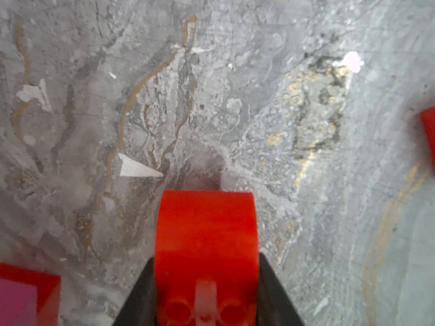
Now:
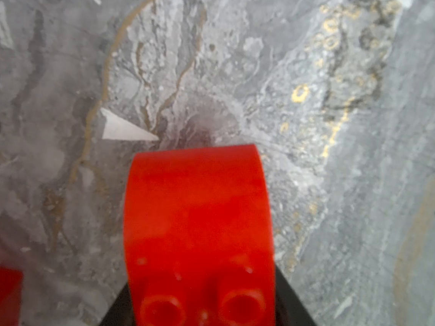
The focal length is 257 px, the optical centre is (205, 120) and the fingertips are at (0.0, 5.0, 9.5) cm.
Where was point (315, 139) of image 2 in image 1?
[288, 173]
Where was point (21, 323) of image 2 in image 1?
[59, 316]
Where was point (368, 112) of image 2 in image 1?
[330, 151]
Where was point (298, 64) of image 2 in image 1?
[271, 117]
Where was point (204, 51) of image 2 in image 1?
[196, 110]
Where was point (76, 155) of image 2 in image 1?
[100, 188]
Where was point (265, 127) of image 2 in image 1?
[247, 165]
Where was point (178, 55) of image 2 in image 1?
[176, 113]
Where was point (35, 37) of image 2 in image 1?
[68, 103]
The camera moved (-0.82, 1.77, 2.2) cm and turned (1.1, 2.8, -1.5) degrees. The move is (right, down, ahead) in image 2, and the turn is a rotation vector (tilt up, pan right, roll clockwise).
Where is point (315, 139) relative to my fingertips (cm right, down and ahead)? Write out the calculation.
Match in image 1: (288, 173)
Lens distortion: small
Corrected for the turn = (288, 173) rotated by (-1.1, -2.8, 1.5) degrees = (273, 179)
Shift in x = 273 - 315 = -42 px
Pixels from centre = 273 - 205 = 68 px
Depth = (focal length × move right - pixels from centre × move ahead) / shift = (257 × (-0.82) - 68 × 2.2) / (-42) = (-210.74 - 149.6) / (-42) = -360.34 / (-42) = 8.6 cm
Right of the camera = (x - centre x) × depth / focal length = (315 - 205) × 8.6 / 257 = 3.7 cm
Down from the camera = (y - centre y) × depth / focal length = (139 - 120) × 8.6 / 257 = 0.6 cm
Offset = (right, down, depth) - fingertips = (3.7, 0.6, 8.6) - (0.0, 5.0, 9.5) = (3.7, -4.4, -0.9) cm
Is that point where the fingertips would close? no
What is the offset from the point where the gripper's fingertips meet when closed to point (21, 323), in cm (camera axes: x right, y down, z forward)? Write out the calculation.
Match in image 1: (59, 316)
Lens distortion: small, but non-square pixels can throw off triangulation
Estimated depth ≈ 10.6 cm
Right of the camera ≈ -7.7 cm
Down from the camera ≈ 7.9 cm
Offset = (right, down, depth) - fingertips = (-7.7, 7.9, 10.6) - (0.0, 5.0, 9.5) = (-7.7, 2.9, 1.1) cm
Is that point where the fingertips would close? no
